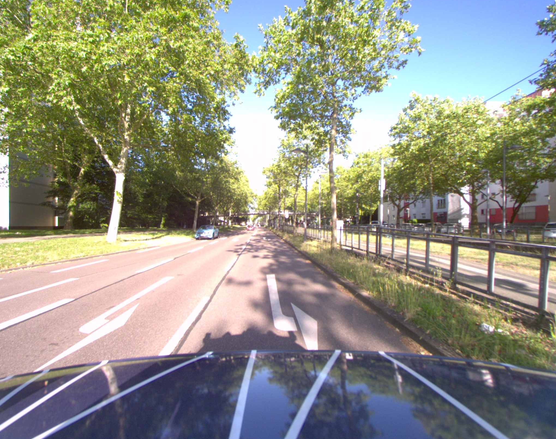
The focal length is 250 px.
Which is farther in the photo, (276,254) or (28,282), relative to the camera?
(276,254)

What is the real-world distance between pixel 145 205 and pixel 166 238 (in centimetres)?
1795

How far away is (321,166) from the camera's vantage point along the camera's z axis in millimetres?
20860

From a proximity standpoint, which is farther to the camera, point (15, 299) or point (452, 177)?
point (452, 177)

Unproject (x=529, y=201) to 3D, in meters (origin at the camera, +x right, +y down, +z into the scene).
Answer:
(37.82, -2.67, 42.01)

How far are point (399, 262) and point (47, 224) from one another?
42.7 m

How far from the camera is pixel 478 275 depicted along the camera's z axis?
635 cm

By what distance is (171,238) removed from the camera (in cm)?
2320

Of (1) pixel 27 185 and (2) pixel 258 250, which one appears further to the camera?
(1) pixel 27 185

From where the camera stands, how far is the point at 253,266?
374 inches

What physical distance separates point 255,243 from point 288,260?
31.6 ft

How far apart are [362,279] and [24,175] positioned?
33496 millimetres

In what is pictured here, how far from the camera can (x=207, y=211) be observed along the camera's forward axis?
7356cm

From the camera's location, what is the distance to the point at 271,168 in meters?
24.1

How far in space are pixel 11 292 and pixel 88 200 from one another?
29.1 m

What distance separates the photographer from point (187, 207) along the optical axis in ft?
161

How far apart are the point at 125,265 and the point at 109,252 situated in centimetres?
391

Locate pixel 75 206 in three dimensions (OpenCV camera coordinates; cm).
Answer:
(-2119, -136, 2390)

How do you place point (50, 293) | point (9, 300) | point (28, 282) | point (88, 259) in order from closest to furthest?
point (9, 300), point (50, 293), point (28, 282), point (88, 259)

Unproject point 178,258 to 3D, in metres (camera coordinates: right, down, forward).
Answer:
(-5.15, 1.98, 12.13)

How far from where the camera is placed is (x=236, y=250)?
15.2 m

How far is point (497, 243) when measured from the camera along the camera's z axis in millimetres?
16169

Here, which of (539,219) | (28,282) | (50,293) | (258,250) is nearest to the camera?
(50,293)
